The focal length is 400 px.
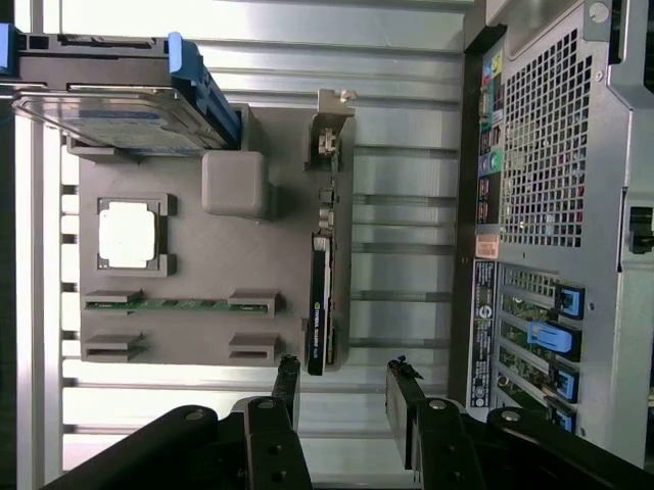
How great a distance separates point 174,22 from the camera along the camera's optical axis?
322 millimetres

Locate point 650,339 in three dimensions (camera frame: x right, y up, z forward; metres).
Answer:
(0.138, -0.038, 0.169)

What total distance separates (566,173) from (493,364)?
17.5 cm

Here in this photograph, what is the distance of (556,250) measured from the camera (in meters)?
0.212

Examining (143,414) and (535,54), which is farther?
(143,414)

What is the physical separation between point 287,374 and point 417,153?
0.247 metres

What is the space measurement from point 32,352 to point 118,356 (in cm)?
9.3

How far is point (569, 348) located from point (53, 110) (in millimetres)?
282

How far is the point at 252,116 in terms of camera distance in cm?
29.7

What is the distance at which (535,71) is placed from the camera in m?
0.235

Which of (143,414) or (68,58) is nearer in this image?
(68,58)

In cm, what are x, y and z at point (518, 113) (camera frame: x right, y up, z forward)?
(12.5, 8.9, 26.0)

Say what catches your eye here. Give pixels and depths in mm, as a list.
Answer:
- gpu (320,305): 253 mm

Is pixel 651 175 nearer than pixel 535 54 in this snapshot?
Yes

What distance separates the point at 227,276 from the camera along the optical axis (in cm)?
32.5

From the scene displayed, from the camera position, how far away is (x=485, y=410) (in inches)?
12.76

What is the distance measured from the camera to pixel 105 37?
17.1cm

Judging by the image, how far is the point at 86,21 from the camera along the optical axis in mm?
320
